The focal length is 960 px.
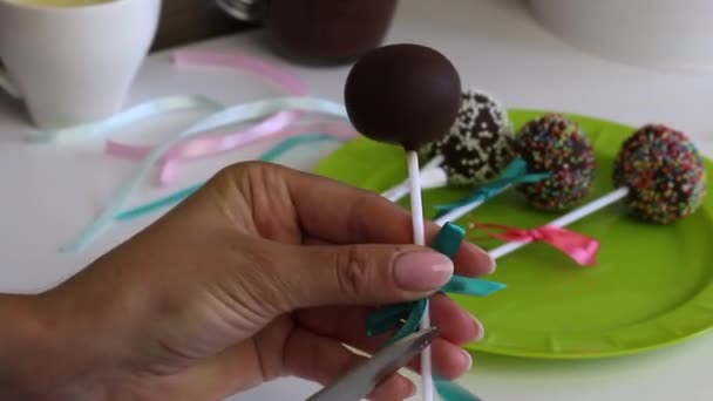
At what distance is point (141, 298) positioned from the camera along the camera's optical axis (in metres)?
0.46

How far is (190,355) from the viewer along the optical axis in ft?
1.61

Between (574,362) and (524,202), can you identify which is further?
(524,202)

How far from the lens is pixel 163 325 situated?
46cm

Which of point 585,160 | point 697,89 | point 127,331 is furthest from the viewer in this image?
point 697,89

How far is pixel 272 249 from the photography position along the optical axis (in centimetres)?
45

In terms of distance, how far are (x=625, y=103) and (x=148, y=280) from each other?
1.65 ft

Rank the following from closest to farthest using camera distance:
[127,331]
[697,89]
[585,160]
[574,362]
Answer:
[127,331]
[574,362]
[585,160]
[697,89]

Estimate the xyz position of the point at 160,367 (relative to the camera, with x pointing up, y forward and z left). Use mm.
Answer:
(-87, 500, 103)

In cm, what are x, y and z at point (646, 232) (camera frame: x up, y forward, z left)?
(-2, 67, -20)

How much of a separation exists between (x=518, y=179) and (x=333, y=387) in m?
0.28

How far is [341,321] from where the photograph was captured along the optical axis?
1.84 ft

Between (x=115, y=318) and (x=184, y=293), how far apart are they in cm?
4

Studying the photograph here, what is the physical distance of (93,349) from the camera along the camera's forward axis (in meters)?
0.47

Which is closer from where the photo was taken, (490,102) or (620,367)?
(620,367)

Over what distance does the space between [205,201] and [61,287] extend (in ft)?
0.27

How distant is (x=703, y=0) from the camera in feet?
2.61

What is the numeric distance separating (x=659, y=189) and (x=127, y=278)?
14.5 inches

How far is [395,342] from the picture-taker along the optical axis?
46cm

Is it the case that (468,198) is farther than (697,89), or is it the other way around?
(697,89)

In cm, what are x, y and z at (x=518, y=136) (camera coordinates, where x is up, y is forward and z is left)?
(5, 69, -12)

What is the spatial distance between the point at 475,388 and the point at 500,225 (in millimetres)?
146

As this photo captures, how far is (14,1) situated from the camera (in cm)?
68
